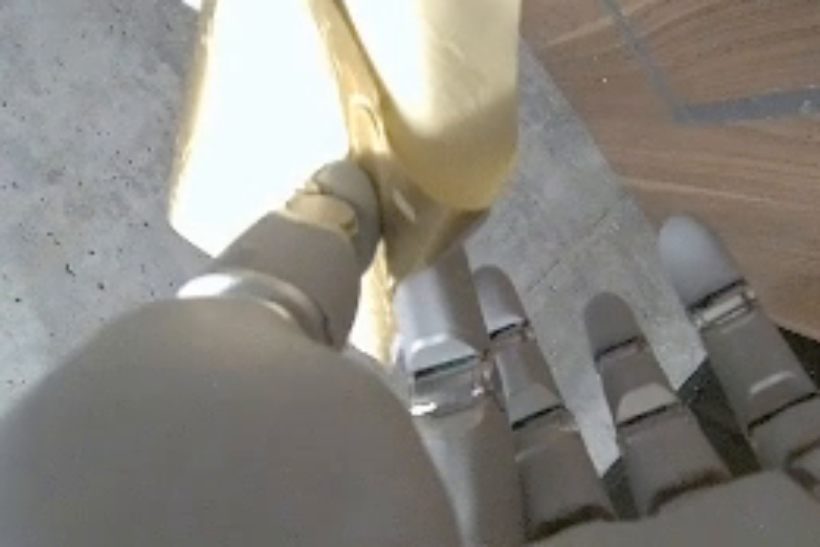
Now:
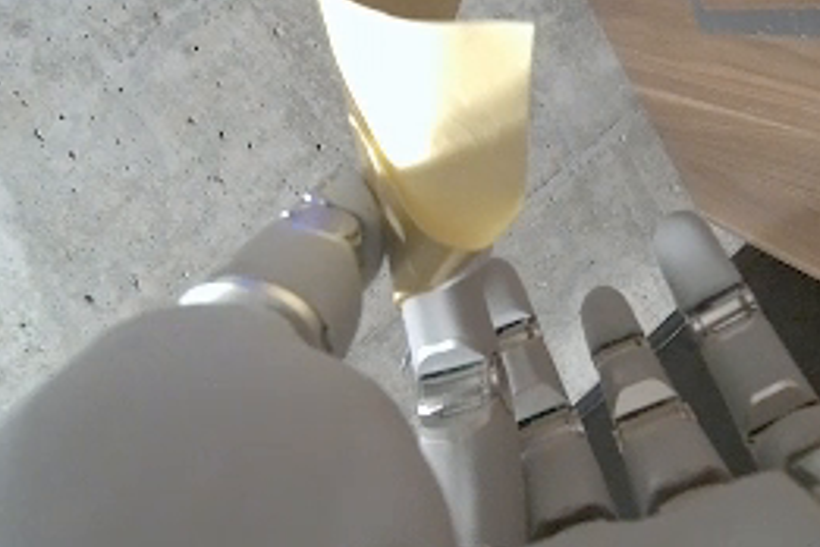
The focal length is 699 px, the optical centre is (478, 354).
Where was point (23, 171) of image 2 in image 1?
[56, 305]
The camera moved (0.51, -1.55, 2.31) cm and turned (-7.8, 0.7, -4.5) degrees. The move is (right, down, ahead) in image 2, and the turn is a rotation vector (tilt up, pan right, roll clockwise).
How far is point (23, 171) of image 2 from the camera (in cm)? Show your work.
In image 1: (56, 305)
Lens distortion: small, but non-square pixels can throw off triangulation
Estimated depth ≈ 68.7 cm
